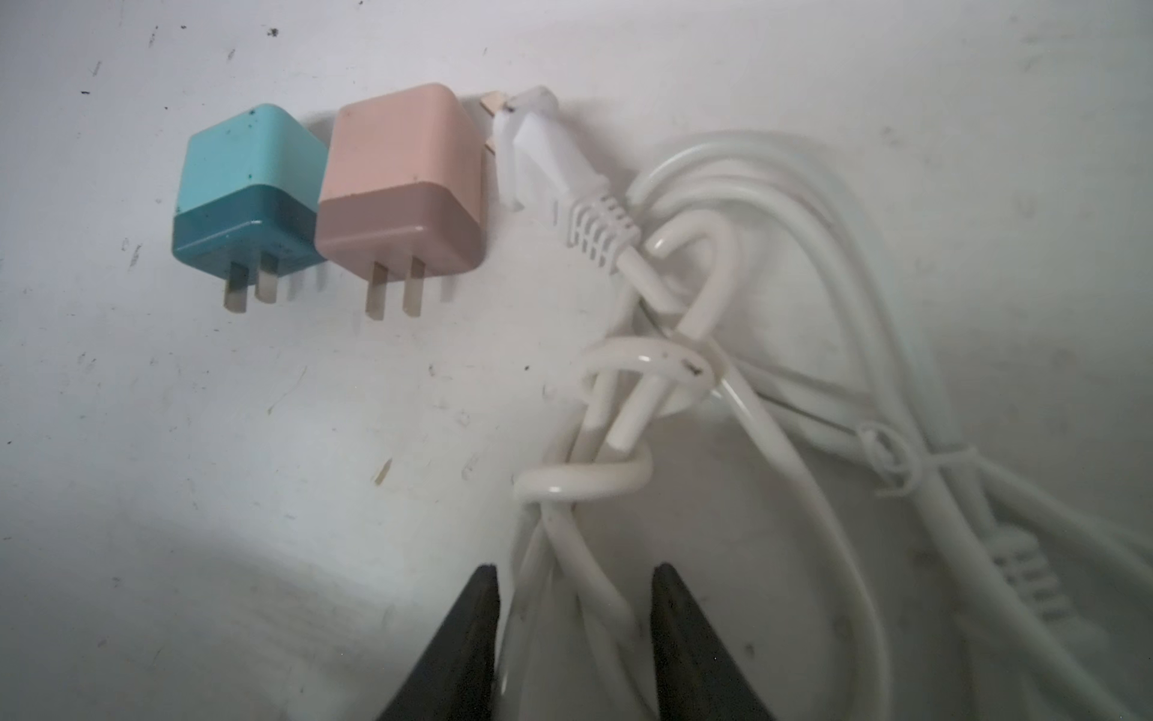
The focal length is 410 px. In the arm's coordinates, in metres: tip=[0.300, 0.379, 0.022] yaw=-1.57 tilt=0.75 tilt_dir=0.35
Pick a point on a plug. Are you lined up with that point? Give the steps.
Plug: pixel (254, 161)
Spot straight below the gripper: (570, 585)
Error right in the picture ≈ -0.096 m
Error up in the picture ≈ 0.111 m
Picture right, in the arm's axes = (cos(yaw), sin(yaw)) = (cos(-1.57), sin(-1.57)) = (0.001, -1.000)
Picture up, in the arm's axes = (-sin(yaw), cos(yaw)) = (1.000, 0.001)
Move = error right * picture right + error up * picture up = -0.096 * (0.001, -1.000) + 0.111 * (1.000, 0.001) = (0.111, 0.096) m
New position = tip + move = (0.300, 0.379) + (0.111, 0.096) = (0.411, 0.475) m
Length of the move = sqrt(0.111^2 + 0.096^2) = 0.147 m
Lined up (within 0.02 m)? 0.147 >= 0.02, so no
